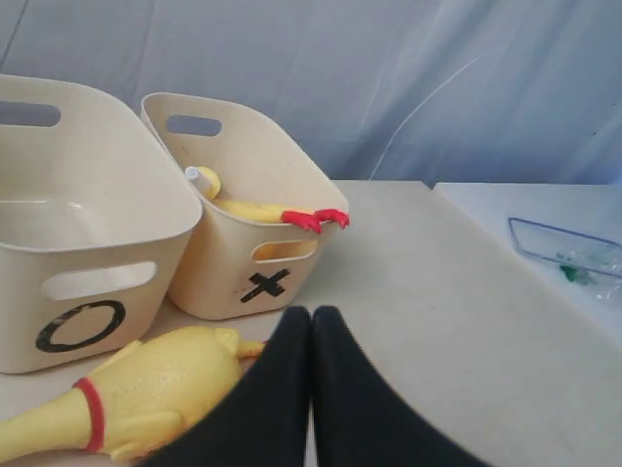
farther from viewpoint point <442, 84> vs point <593, 407>: point <442, 84>
estimated depth of point <368, 303>: 64.7 cm
point <486, 283> or point <49, 185> farther away: point <486, 283>
point <544, 412> z-depth: 61.1 cm
